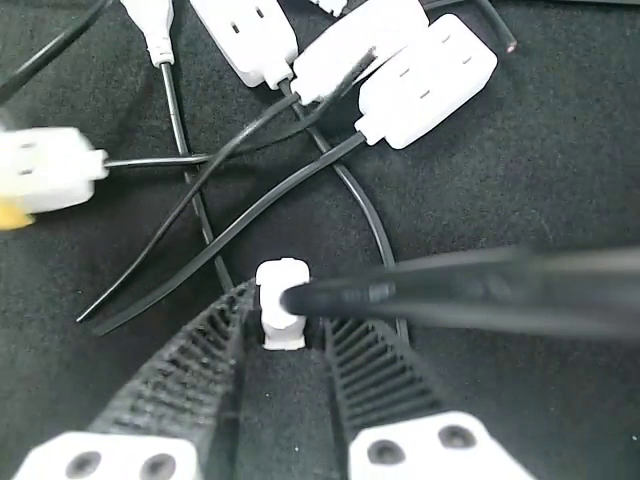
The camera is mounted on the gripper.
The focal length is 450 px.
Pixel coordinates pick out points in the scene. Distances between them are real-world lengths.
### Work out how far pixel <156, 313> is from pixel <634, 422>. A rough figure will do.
19cm.

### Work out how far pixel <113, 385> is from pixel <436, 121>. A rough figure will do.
17cm.

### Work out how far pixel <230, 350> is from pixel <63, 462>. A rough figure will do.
4cm.

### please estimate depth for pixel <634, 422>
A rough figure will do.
16cm.

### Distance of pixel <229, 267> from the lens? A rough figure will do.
19cm.

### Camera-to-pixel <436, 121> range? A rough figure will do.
18cm.

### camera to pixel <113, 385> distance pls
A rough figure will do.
19cm.

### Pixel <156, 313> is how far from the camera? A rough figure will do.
19cm.

